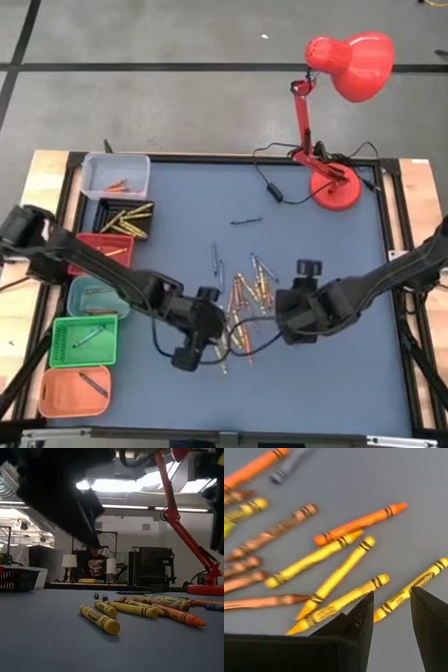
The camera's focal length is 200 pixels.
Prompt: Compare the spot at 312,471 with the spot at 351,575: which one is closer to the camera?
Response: the spot at 351,575

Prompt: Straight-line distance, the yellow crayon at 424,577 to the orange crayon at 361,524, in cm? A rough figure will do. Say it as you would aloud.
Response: seven centimetres

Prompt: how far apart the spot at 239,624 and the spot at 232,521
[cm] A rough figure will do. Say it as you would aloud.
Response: nine centimetres

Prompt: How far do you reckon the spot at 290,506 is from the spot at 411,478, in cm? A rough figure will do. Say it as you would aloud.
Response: twelve centimetres

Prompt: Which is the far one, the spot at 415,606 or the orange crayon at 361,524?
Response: the orange crayon at 361,524

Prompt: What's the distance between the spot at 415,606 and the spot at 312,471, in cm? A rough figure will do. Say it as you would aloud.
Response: seventeen centimetres

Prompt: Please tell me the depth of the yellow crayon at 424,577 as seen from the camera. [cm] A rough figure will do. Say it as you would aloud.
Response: sixteen centimetres

